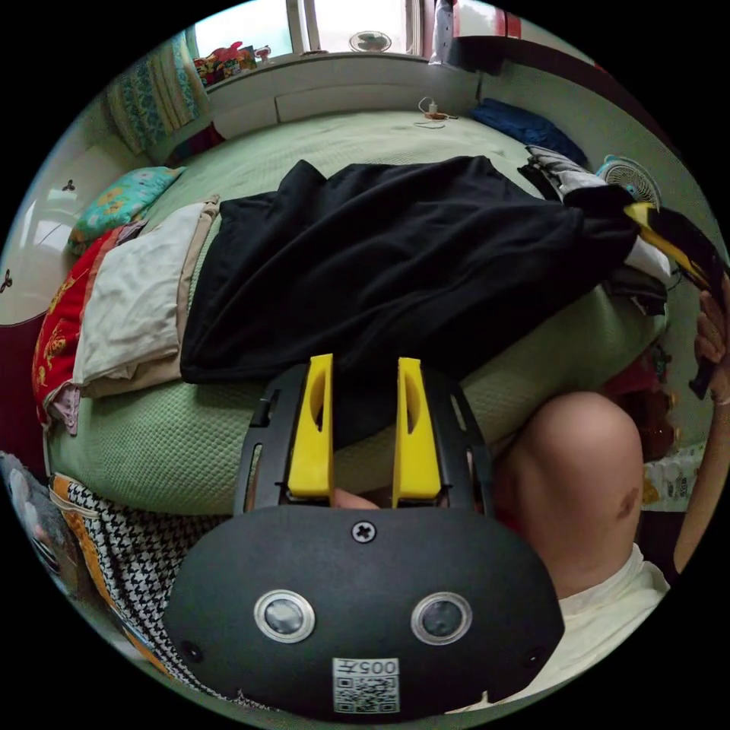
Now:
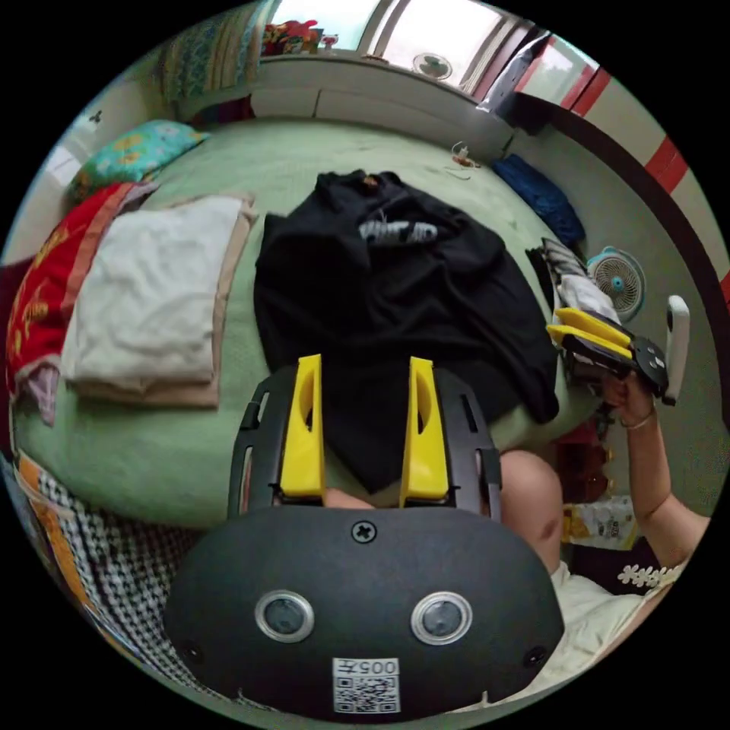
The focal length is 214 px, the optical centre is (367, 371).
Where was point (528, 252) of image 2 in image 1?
[521, 169]
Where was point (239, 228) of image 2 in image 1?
[202, 223]
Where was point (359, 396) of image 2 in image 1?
[312, 333]
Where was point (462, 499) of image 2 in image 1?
on the gripper
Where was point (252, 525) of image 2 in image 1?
on the gripper
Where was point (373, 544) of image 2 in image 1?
on the gripper
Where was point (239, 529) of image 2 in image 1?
on the gripper
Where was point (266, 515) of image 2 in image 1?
on the gripper
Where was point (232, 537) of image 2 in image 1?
on the gripper
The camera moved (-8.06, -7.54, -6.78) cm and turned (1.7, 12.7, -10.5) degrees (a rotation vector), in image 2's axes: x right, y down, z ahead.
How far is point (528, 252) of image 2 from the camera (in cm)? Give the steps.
In image 1: (521, 169)
Lens distortion: too large to triangulate
Depth ≈ 48.4 cm
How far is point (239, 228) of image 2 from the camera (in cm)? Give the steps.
In image 1: (202, 223)
Lens distortion: too large to triangulate
Depth ≈ 26.4 cm
